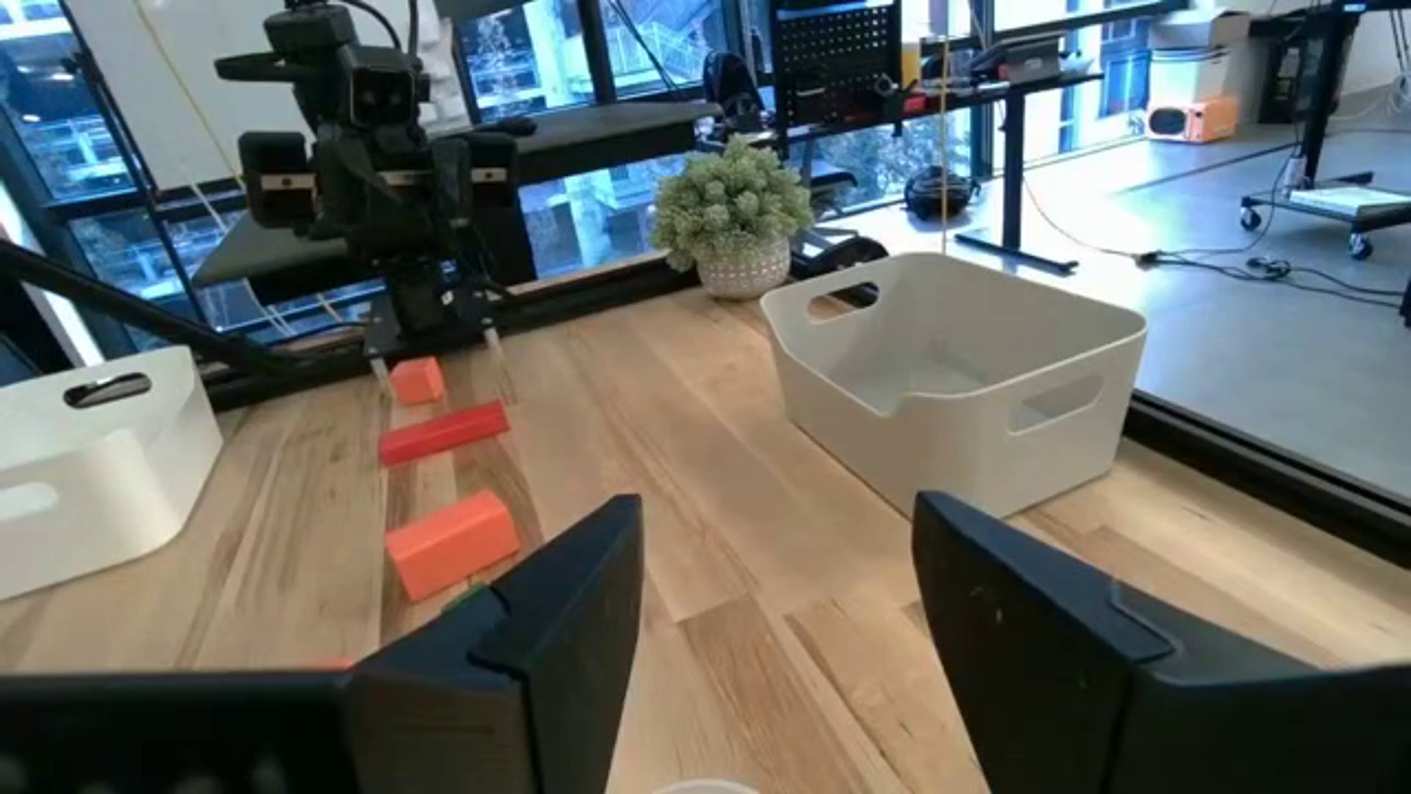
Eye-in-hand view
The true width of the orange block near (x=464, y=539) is 3.7 cm.
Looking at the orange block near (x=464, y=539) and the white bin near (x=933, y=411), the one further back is the orange block.
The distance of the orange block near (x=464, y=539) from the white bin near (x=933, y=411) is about 24.5 cm.
